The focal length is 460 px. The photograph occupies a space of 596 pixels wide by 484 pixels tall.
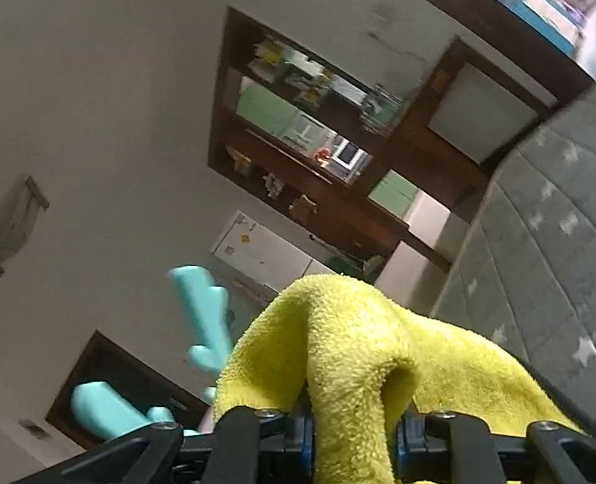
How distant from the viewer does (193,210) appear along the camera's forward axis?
13.808ft

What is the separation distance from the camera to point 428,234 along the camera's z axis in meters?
3.339

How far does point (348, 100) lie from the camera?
9.620 ft

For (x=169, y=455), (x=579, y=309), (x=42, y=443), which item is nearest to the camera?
(x=169, y=455)

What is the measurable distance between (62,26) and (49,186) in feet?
4.109

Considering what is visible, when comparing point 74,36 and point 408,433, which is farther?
point 74,36

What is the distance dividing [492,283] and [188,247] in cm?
387.4

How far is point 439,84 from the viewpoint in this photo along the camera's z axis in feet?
7.552

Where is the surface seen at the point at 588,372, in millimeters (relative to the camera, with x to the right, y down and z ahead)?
(180, 80, 247)

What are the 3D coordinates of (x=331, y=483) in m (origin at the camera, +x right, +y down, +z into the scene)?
(0.006, 0.050, 0.089)

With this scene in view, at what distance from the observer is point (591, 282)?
29.6 centimetres

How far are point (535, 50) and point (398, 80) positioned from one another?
2.612 ft

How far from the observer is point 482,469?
0.221ft

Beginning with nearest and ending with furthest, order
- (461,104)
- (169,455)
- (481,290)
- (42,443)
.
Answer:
(169,455) < (481,290) < (461,104) < (42,443)

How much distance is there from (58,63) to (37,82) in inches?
6.78

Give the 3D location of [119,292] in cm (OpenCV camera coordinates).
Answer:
(-155.6, 41.3, 389.0)

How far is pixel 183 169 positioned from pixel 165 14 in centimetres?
164.4

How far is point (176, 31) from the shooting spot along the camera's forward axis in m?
3.080

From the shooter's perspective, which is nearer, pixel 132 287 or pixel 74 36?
pixel 74 36

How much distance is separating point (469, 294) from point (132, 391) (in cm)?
389.6

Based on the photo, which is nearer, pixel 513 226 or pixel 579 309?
pixel 579 309

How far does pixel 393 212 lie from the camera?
3.553 m

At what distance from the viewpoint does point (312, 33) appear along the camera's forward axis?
8.440ft
